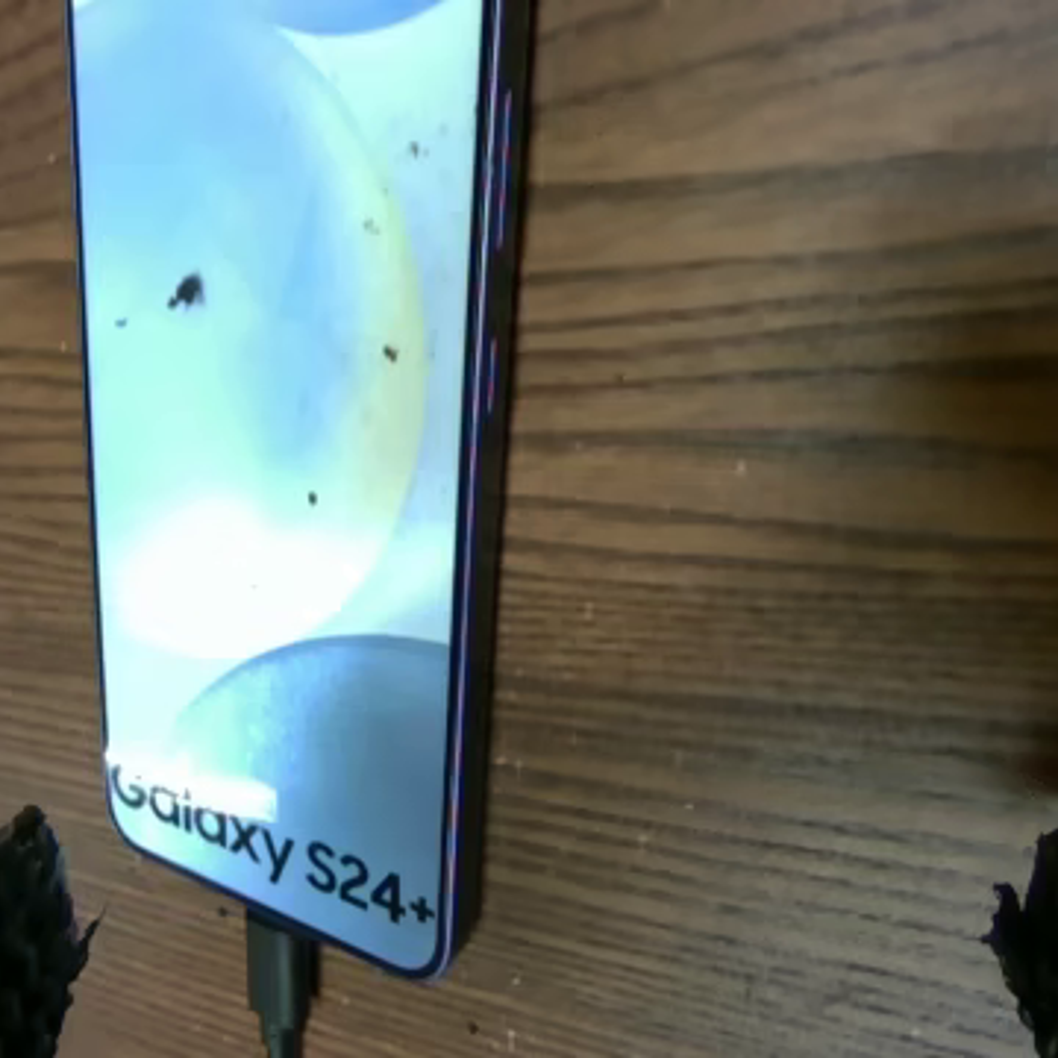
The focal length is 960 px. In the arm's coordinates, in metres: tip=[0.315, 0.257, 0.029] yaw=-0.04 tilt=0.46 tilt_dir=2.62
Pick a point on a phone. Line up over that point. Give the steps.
Phone: at (298, 127)
Spot straight below the gripper: (682, 728)
Gap right in the picture ~ -0.053 m
Gap up in the picture ~ 0.078 m
Picture right, in the arm's axes = (cos(yaw), sin(yaw)) = (cos(-0.04), sin(-0.04)) = (0.999, -0.040)
Picture up, in the arm's axes = (-sin(yaw), cos(yaw)) = (0.040, 0.999)
Move = gap right * picture right + gap up * picture up = -0.053 * (0.999, -0.040) + 0.078 * (0.040, 0.999) = (-0.050, 0.080) m
Goal = tip + move = (0.315, 0.257) + (-0.050, 0.080) = (0.265, 0.337) m
Distance to move = sqrt((-0.050)**2 + 0.080**2) = 0.094 m
Lined up to begin with (within 0.02 m)? 0.094 >= 0.02, so no
